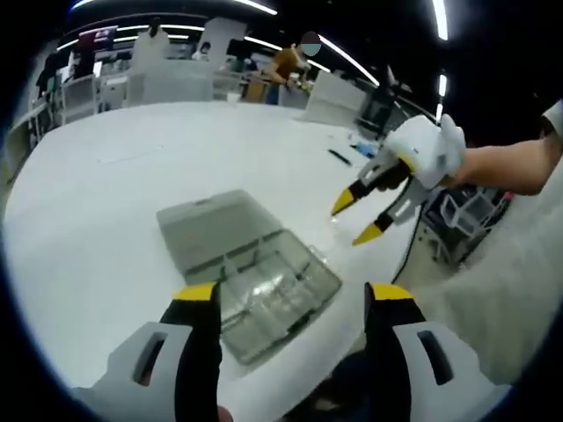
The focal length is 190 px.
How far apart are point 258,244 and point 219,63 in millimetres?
4173

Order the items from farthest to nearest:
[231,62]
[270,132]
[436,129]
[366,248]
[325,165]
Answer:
[231,62], [270,132], [325,165], [366,248], [436,129]

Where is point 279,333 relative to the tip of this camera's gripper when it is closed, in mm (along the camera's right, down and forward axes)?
(-8, 83, 36)

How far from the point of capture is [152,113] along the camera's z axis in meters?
0.58

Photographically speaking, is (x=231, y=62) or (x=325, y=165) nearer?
(x=325, y=165)

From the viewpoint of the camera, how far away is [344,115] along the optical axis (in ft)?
4.50

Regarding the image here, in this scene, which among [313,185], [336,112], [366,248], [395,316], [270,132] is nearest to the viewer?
[395,316]

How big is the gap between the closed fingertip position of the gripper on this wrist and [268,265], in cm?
14.2

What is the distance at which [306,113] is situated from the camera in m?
1.08

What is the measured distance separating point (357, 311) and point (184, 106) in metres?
1.04

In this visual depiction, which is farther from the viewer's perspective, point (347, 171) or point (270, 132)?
point (270, 132)

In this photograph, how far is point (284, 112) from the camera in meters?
1.15

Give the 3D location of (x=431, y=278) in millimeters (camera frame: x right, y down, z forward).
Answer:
(1591, 828, 1526)

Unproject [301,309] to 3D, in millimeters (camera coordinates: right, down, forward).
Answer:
(14, 122, 193)

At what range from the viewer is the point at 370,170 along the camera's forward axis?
0.767 ft

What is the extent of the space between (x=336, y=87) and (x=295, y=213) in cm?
114.4

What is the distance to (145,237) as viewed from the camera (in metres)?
0.22

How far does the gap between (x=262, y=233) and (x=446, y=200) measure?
105.23 inches

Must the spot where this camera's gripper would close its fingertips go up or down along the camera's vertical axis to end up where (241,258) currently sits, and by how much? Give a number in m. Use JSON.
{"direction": "down", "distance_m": 0.022}

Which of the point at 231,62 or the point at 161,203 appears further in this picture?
the point at 231,62

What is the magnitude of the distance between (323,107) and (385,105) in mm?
1185

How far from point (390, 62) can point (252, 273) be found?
5176mm

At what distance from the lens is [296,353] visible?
0.577 feet

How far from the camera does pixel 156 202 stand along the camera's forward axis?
27.7 cm

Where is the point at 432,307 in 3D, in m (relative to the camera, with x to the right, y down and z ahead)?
(1.392, 1.003, 1.209)

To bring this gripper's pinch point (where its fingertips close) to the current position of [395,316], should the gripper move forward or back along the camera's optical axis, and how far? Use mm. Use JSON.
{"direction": "back", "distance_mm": 58}

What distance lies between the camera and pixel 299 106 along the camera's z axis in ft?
4.81
